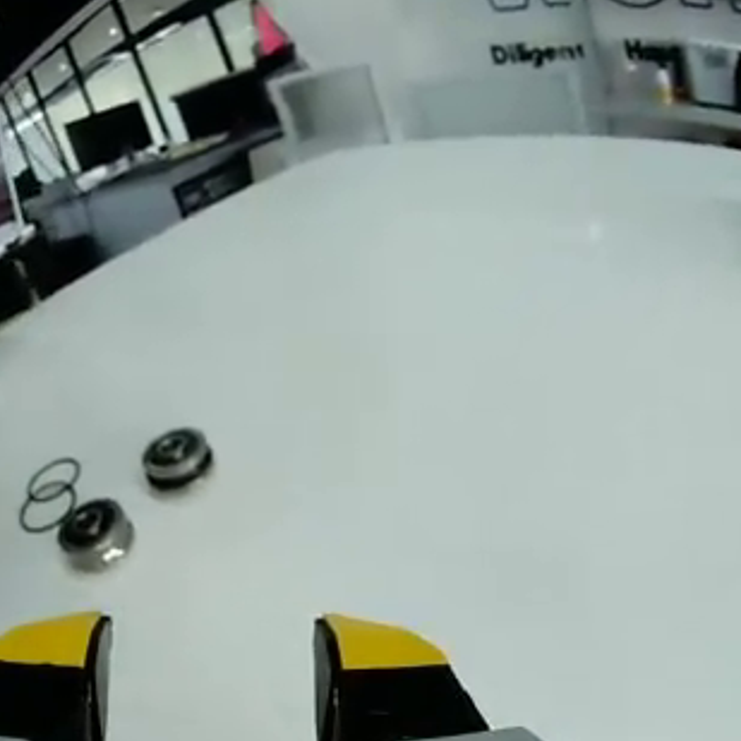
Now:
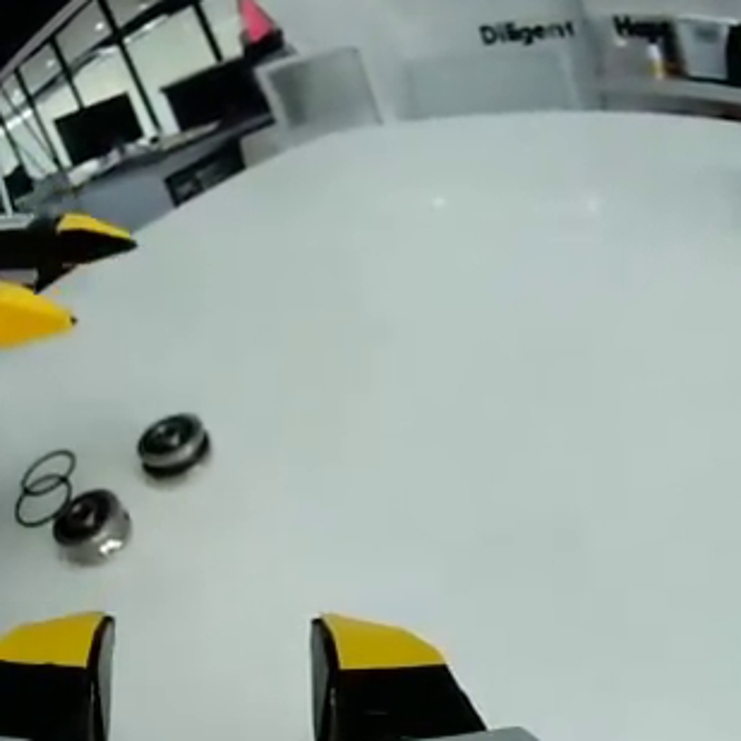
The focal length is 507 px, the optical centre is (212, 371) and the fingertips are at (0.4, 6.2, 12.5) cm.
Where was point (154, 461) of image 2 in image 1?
[158, 473]
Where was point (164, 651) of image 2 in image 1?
[165, 658]
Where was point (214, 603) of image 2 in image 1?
[215, 611]
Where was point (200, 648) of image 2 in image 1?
[200, 655]
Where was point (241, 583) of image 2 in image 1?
[241, 593]
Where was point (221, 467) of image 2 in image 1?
[223, 480]
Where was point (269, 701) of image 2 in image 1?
[270, 709]
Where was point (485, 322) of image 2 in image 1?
[485, 346]
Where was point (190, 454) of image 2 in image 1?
[193, 467]
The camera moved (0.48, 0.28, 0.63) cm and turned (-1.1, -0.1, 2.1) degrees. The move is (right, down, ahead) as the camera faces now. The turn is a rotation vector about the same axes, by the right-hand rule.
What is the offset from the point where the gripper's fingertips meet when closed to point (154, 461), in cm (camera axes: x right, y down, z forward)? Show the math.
In image 1: (158, 473)
Lens distortion: small
Corrected for the turn = (158, 473) rotated by (1.1, 0.1, -2.1) degrees = (163, 465)
Disparity in x = 163 - 154 = 9 px, too small to triangulate
Depth by eye ≈ 27.9 cm
Right of the camera = (x - centre x) × depth / focal length = (154 - 212) × 27.9 / 507 = -3.2 cm
Down from the camera = (y - centre y) × depth / focal length = (461 - 371) × 27.9 / 507 = 5.0 cm
From the fingertips = (right, down, depth) - fingertips = (-3.2, 5.0, 27.9) - (0.4, 6.2, 12.5) = (-3.6, -1.2, 15.4) cm
Between the fingers? no
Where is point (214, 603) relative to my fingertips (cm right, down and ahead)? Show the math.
In image 1: (215, 611)
Lens distortion: too large to triangulate
Depth by eye ≈ 20.6 cm
Right of the camera ≈ 0.1 cm
Down from the camera ≈ 10.1 cm
From the fingertips = (right, down, depth) - fingertips = (0.1, 10.1, 20.6) - (0.4, 6.2, 12.5) = (-0.3, 3.9, 8.1) cm
Between the fingers? no
